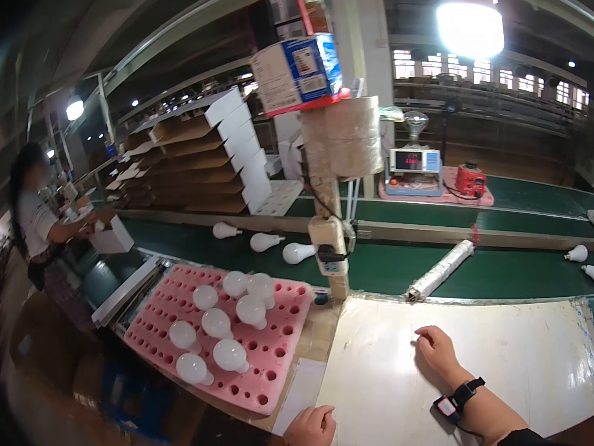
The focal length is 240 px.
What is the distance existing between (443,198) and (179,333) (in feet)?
3.381

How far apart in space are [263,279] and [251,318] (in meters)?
0.103

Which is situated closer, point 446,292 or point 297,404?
point 297,404

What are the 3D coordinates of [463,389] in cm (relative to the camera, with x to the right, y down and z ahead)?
(29.2, 31.0, 28.2)

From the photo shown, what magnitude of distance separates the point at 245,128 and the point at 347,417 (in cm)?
97.8

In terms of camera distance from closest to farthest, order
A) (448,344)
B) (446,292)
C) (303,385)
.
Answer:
(448,344)
(303,385)
(446,292)

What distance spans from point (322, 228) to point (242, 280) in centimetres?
26.2

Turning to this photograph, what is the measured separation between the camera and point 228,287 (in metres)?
0.576

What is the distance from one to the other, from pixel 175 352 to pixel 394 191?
37.60 inches

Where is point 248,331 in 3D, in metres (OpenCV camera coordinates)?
(-0.124, 0.263, 0.541)

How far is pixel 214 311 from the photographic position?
50.1 centimetres

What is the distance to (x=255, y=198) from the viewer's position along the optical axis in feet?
3.314

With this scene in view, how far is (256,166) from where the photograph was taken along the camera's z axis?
982 mm

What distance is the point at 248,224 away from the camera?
39.19 inches

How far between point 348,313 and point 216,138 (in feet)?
2.311

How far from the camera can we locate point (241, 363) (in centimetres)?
41.8

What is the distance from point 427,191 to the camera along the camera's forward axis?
2.935ft

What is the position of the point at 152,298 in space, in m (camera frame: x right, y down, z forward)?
(-0.506, 0.250, 0.694)

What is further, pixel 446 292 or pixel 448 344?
pixel 446 292

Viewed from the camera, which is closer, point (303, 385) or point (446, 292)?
point (303, 385)

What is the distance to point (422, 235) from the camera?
2.298ft

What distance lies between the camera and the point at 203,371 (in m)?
0.402

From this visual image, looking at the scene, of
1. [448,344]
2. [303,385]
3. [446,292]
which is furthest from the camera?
[446,292]
